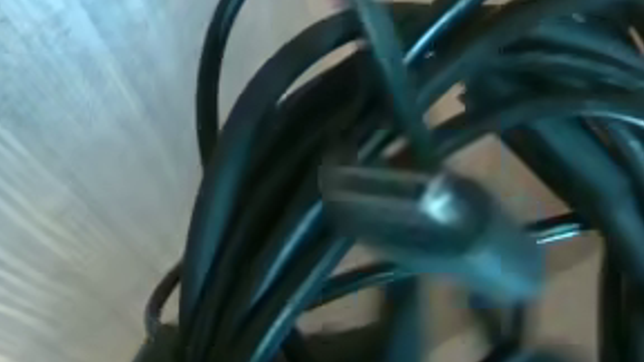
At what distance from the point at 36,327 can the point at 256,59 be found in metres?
0.197

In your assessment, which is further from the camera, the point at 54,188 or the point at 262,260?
the point at 54,188

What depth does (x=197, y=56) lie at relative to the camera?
0.918ft

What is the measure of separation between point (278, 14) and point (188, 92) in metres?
0.049

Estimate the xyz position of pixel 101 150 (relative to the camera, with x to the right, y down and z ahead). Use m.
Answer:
(-0.091, -0.012, 0.293)

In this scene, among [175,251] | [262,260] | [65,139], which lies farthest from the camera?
[175,251]

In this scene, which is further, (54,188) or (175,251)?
(175,251)

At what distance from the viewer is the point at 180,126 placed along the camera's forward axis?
309mm

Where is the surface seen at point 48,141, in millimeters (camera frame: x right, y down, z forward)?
(-107, -15, 272)

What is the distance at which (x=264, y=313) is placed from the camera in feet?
0.293

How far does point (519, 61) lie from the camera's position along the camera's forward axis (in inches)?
4.14

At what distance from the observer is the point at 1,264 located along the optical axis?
31.8cm

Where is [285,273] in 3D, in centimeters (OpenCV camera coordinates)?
(-0.5, 1.1, 9.2)

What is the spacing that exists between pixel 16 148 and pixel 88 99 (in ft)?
0.110

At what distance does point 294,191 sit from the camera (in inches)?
3.73

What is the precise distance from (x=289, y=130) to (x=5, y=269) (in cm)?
27.0

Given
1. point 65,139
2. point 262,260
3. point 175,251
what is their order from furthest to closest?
point 175,251
point 65,139
point 262,260

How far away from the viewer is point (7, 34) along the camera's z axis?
0.221 metres

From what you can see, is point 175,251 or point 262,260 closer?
point 262,260

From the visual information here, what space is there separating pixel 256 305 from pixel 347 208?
17 millimetres

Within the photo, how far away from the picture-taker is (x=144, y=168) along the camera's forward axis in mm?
319

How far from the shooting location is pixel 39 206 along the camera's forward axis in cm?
30.0
